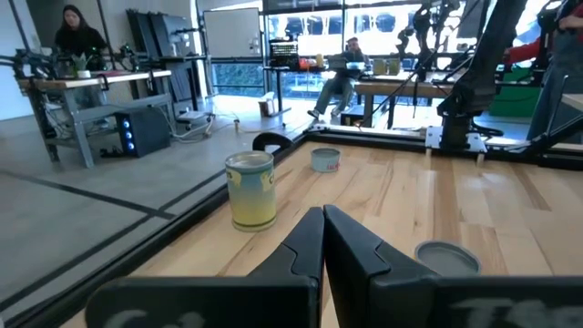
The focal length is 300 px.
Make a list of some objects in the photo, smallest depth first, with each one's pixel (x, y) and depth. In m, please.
- gray metal lid: [444, 258]; 0.317 m
- yellow tin can: [250, 174]; 0.390 m
- gray metal lid: [245, 159]; 0.412 m
- small gray tin: [323, 159]; 0.611 m
- gray metal lid: [322, 152]; 0.638 m
- yellow tin can: [393, 64]; 2.096 m
- yellow tin can: [379, 66]; 2.139 m
- black computer tower: [352, 116]; 2.736 m
- black computer tower: [144, 130]; 3.212 m
- whiteboard: [230, 34]; 5.022 m

